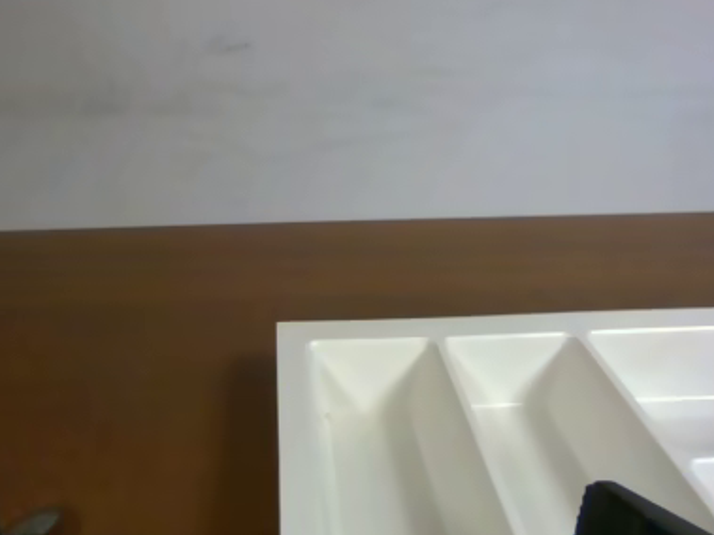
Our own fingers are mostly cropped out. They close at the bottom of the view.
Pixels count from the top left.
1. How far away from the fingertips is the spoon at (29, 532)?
The gap is 0.245 m.
